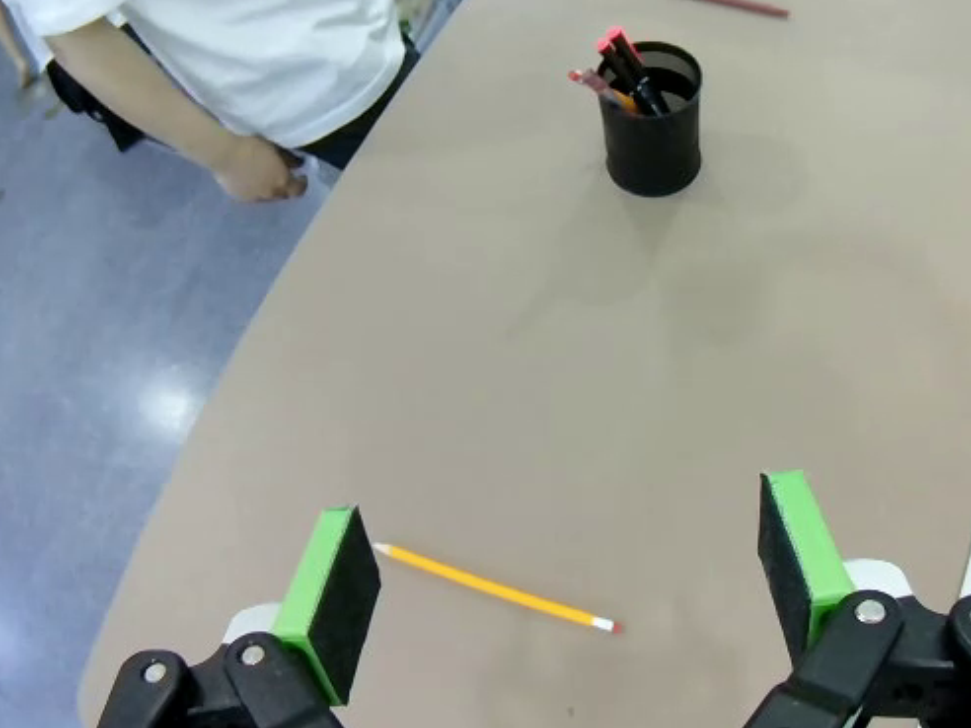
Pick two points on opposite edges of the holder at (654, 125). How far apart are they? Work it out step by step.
Actual span ≈ 7.3 cm
Edge pixels: (602, 119), (697, 119)
Span in pixels = 697 − 602 = 95 px
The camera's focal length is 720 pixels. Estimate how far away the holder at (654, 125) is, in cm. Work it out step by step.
Distance = focal length × actual span ÷ span in pixels = 720 × 7.3 ÷ 95 = 55.3 cm
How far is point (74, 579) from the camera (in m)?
1.50
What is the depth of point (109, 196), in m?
2.10
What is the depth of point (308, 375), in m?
0.57
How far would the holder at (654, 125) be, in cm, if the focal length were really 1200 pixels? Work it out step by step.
Distance = focal length × actual span ÷ span in pixels = 1200 × 7.3 ÷ 95 = 92.2 cm
